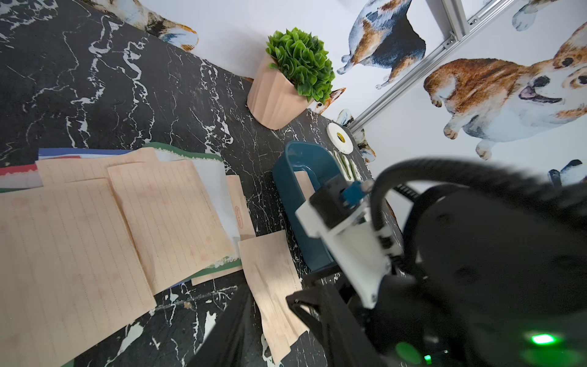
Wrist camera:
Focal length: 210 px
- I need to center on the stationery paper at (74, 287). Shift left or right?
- left
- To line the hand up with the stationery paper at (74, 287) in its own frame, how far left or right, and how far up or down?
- left by 7.0 inches, then down by 2.5 inches
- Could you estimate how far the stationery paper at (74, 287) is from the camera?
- 6.7 inches
